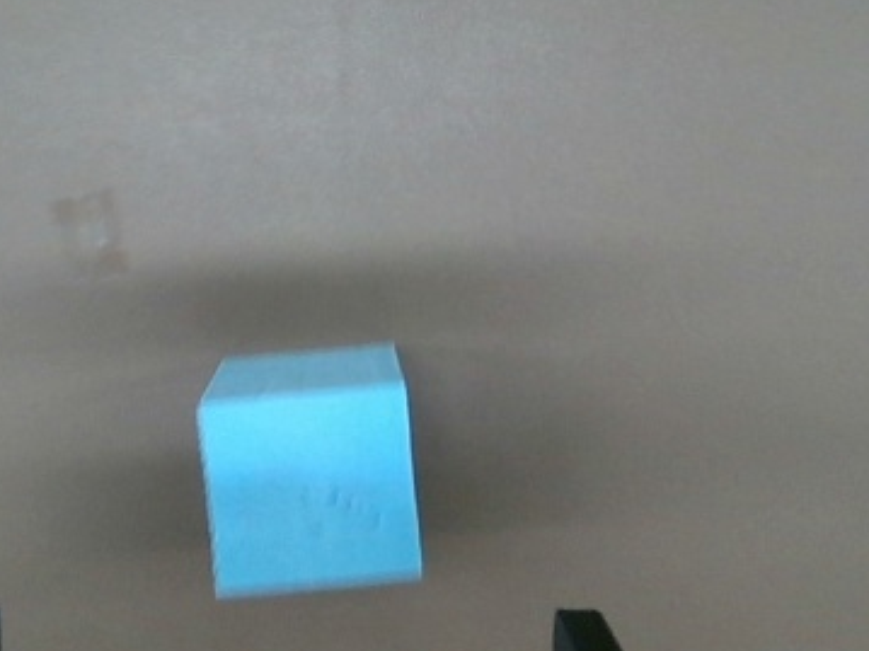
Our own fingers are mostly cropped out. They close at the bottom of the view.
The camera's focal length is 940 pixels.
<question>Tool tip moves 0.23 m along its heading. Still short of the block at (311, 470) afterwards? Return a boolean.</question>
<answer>false</answer>
